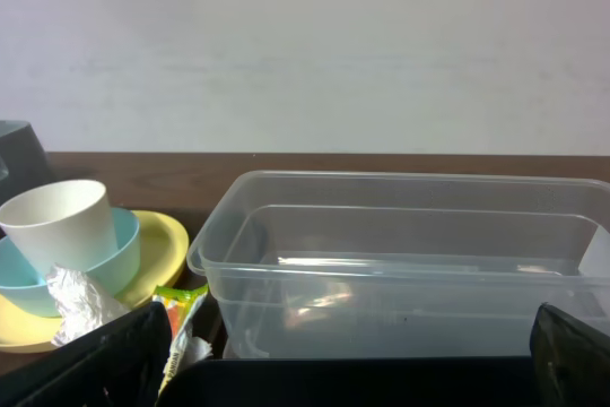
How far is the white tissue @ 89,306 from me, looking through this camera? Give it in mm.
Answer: The camera is 248 mm from the white tissue @ 89,306.
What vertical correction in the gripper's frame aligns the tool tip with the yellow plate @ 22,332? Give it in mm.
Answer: For the arm to point straight at the yellow plate @ 22,332, its up/down shift in the gripper's frame is 145 mm down.
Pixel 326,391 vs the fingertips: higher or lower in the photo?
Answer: In the photo, pixel 326,391 appears lower than the fingertips.
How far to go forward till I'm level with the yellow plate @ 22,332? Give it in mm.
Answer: Roughly 147 mm ahead of the tips.
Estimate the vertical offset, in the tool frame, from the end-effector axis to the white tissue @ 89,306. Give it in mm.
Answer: The gripper's vertical error to the white tissue @ 89,306, expressed in its own frame, is 97 mm down.
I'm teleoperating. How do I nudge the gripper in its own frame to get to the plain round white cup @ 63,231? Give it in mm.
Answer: The hand-frame displacement from the fingertips to the plain round white cup @ 63,231 is 221 mm left, 67 mm down and 174 mm forward.
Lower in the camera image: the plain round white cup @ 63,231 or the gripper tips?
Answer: In the camera image, the gripper tips appear lower than the plain round white cup @ 63,231.
